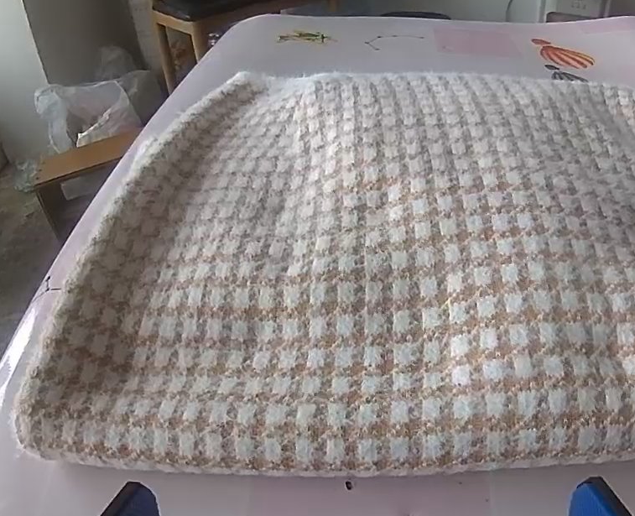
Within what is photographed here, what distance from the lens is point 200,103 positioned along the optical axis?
1.148 ft

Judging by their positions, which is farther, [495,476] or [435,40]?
[435,40]

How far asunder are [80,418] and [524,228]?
20.1 cm

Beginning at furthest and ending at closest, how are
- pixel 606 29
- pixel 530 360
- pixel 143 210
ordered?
1. pixel 606 29
2. pixel 143 210
3. pixel 530 360

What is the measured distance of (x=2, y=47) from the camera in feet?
4.05

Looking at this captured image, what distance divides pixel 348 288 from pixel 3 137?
1.66 m

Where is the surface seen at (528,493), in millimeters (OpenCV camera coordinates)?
(81, 89, 172)

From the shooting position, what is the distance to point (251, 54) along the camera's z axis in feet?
1.77

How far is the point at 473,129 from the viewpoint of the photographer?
256 millimetres

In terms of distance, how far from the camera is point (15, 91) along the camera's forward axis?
1.33 m

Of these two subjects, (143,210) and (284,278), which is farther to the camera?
(143,210)

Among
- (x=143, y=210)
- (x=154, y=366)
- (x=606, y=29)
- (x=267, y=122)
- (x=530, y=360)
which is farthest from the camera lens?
(x=606, y=29)

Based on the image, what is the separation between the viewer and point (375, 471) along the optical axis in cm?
17.4

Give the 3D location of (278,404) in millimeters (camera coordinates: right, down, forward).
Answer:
(-15, 54, 185)

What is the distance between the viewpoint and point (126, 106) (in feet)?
4.34

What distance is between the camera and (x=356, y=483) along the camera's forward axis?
0.18 m

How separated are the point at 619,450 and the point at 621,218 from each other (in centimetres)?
11.1

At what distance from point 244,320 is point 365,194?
82 mm

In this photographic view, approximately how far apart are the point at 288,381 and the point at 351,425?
1.26 inches

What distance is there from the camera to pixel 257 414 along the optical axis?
183mm

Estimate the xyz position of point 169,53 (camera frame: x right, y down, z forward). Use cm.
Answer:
(-42.1, -59.0, 134.7)

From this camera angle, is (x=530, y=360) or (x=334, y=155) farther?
(x=334, y=155)
